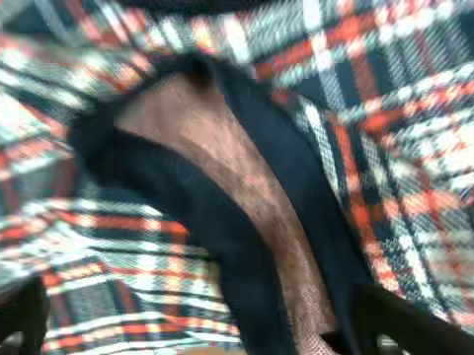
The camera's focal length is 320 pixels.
Along the direction of approach, how far does the plaid cloth at (393, 73) lie ahead of the tips?
A: 3.7 inches
B: 1.2 inches
C: 2.1 inches
C

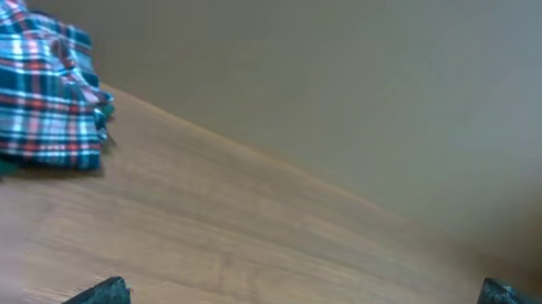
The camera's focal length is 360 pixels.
Along the direction of approach, how far does the plaid cloth at (30, 101) lie ahead of the tips?
A: 9.2 inches
B: 18.8 inches
A

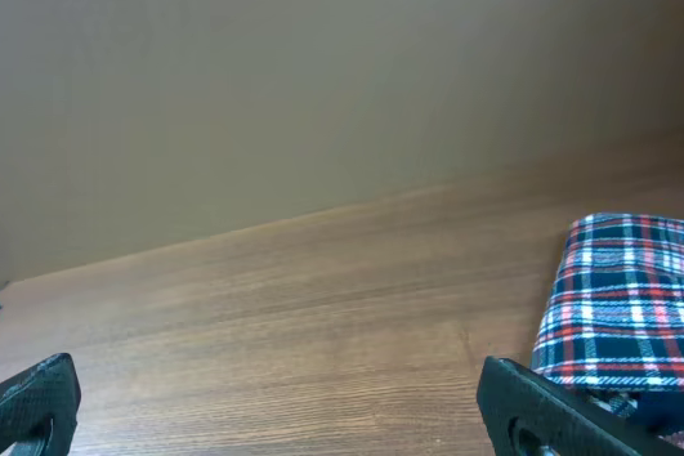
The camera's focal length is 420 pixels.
Along the direction of approach, how far does the plaid cloth at (620, 342) lie ahead of the tips?
A: 1.3 inches
B: 5.1 inches
C: 0.7 inches
D: 2.6 inches
B

